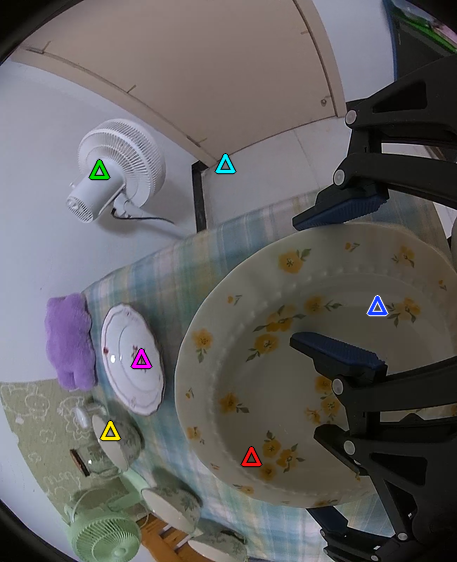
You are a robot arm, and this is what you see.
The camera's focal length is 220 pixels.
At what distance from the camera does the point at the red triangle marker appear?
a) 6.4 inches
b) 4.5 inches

b) 4.5 inches

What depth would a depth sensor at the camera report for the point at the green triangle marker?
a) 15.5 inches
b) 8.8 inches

a) 15.5 inches

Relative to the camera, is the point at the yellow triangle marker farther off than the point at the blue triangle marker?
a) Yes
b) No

a) Yes

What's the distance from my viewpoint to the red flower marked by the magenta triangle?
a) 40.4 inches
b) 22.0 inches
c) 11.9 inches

c) 11.9 inches

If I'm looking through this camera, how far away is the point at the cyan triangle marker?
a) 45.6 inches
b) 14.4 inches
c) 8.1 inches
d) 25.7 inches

a) 45.6 inches

